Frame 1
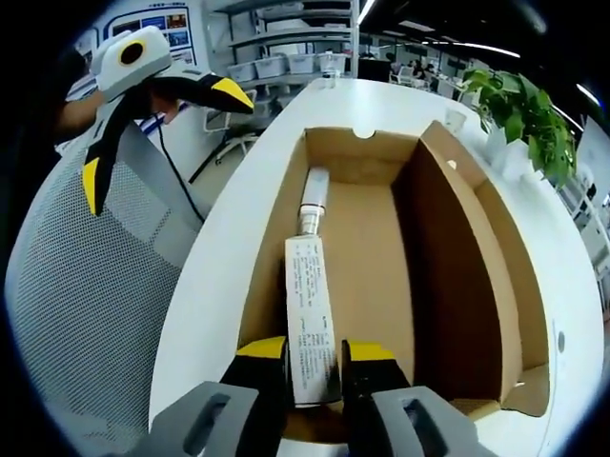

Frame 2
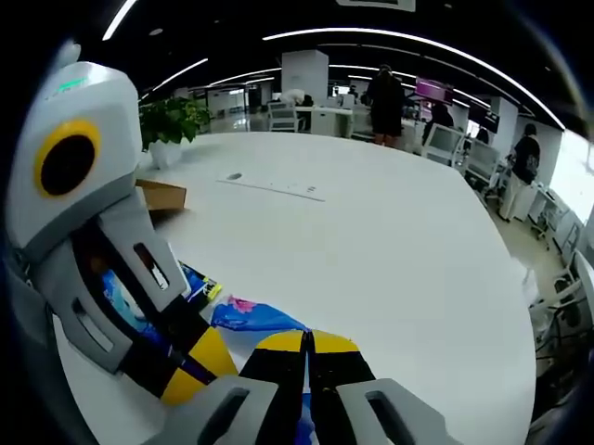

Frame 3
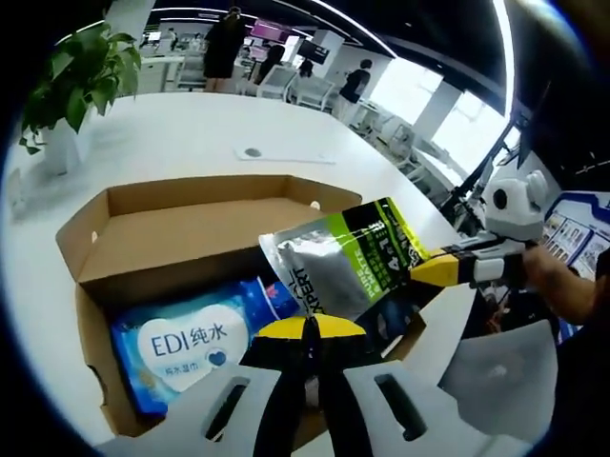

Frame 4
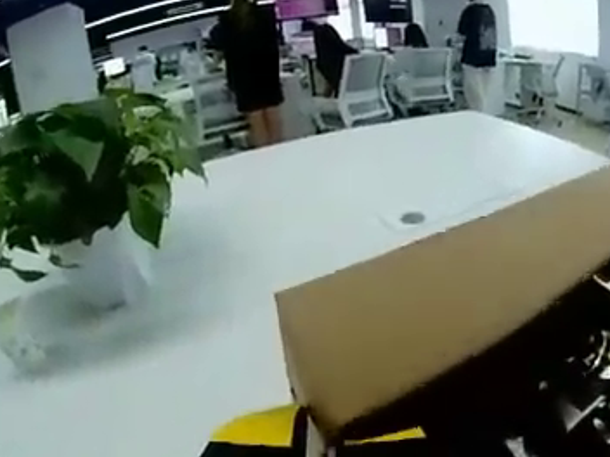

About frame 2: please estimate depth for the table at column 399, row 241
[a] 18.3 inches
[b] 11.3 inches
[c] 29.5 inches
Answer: [b] 11.3 inches
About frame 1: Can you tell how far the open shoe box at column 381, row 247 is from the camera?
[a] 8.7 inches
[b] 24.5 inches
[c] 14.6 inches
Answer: [a] 8.7 inches
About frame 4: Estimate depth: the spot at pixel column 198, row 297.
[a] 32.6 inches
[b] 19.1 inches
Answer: [b] 19.1 inches
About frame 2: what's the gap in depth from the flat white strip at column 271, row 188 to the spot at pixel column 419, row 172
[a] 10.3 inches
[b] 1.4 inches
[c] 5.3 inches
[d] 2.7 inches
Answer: [c] 5.3 inches
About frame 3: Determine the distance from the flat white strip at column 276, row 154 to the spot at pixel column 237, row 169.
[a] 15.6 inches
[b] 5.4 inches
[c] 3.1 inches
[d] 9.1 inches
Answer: [b] 5.4 inches
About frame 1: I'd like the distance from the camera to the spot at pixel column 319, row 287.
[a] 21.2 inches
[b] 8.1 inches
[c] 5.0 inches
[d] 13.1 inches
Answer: [c] 5.0 inches
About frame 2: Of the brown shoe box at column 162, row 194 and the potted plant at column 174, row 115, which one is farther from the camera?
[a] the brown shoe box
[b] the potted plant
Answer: [b] the potted plant
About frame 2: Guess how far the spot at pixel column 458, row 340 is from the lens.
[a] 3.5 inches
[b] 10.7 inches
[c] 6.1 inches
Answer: [c] 6.1 inches
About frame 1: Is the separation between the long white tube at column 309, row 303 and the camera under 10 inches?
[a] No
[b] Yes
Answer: [b] Yes
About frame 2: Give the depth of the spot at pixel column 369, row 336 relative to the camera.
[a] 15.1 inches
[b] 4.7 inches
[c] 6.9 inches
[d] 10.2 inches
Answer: [c] 6.9 inches
